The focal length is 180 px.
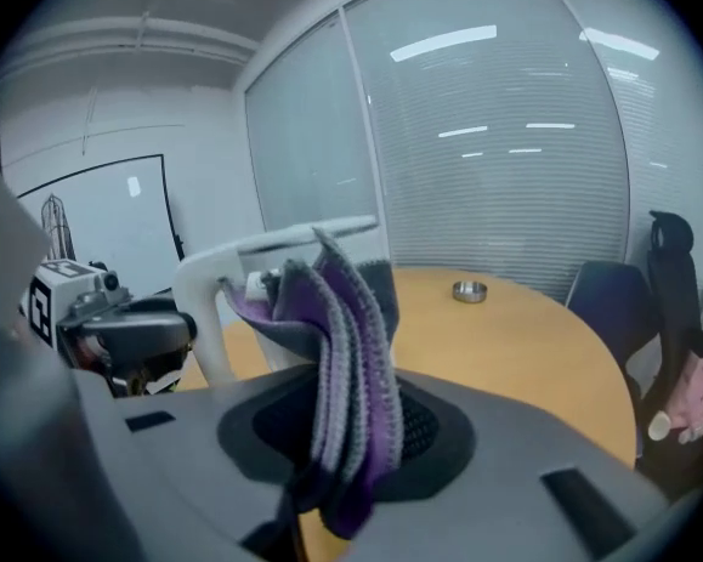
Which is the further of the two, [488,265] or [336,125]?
[336,125]

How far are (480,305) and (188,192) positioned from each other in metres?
1.80

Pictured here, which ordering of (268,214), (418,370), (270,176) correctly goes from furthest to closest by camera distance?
(268,214) → (270,176) → (418,370)

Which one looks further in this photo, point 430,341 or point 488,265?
point 488,265

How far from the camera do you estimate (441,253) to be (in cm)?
74.8

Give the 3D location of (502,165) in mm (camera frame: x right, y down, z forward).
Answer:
(552, -415, 482)

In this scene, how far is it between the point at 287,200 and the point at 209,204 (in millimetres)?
639

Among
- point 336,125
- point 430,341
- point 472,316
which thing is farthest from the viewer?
point 336,125

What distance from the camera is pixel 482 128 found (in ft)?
1.51

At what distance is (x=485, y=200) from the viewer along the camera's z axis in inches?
22.45

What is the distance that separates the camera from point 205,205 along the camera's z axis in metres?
1.10

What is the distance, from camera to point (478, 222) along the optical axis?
2.013 ft

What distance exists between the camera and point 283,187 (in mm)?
1122

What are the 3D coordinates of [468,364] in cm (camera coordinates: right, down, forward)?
(20.4, 15.0, 27.8)

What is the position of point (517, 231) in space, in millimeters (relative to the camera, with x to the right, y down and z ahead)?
(630, -181, 536)

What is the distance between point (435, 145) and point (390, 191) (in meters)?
0.28

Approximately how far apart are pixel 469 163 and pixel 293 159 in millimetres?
987

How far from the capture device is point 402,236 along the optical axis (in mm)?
824

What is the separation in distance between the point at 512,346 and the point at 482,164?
25.15 inches

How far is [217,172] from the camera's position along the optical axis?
1107mm

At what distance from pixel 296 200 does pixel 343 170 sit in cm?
40.1

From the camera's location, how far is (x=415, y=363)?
0.31 meters

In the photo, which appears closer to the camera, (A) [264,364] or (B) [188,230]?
(A) [264,364]
